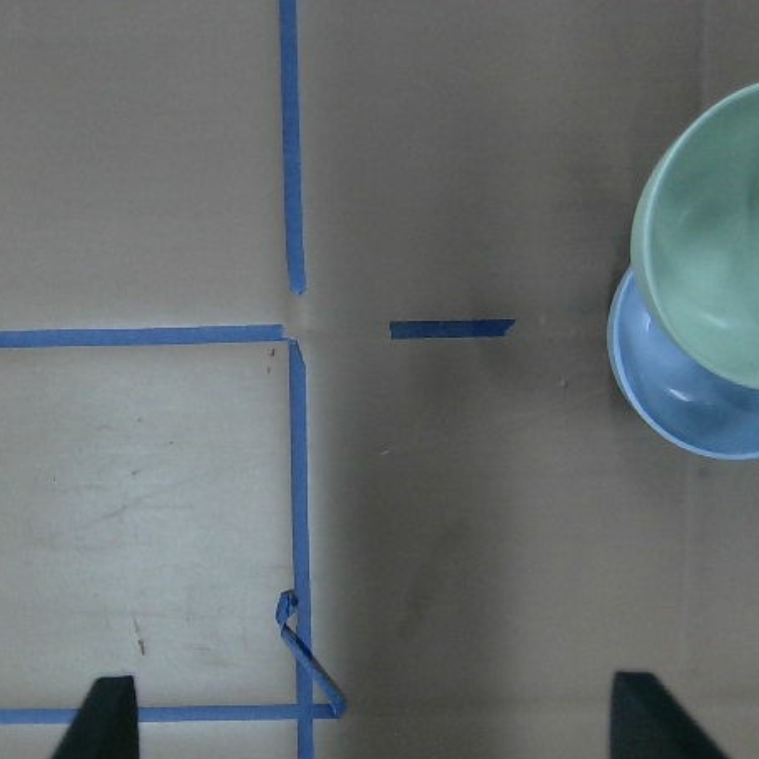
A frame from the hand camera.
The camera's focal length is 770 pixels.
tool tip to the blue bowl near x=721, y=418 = 351 mm
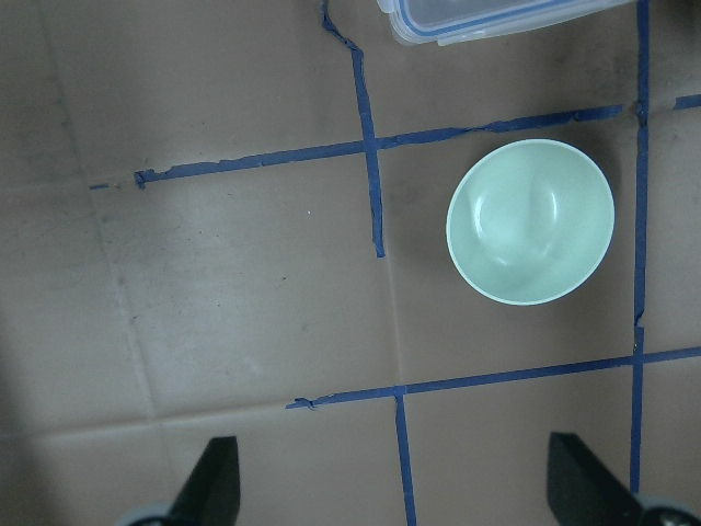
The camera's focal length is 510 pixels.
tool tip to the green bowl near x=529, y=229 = 339 mm
